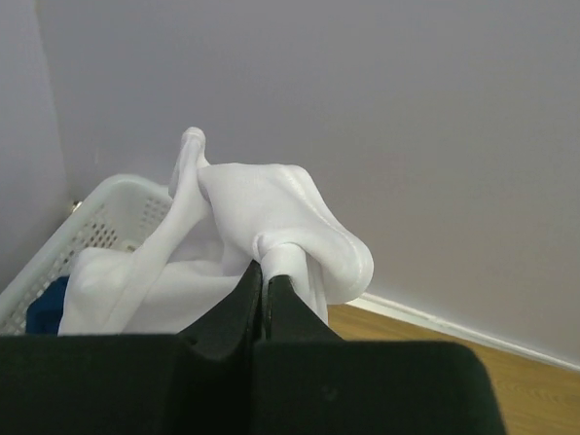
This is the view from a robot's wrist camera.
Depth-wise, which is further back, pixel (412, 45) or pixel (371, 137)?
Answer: Pixel (371, 137).
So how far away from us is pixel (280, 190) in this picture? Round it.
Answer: 7 in.
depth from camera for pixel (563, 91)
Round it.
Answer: 12 in.
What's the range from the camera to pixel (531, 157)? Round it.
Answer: 14 in.
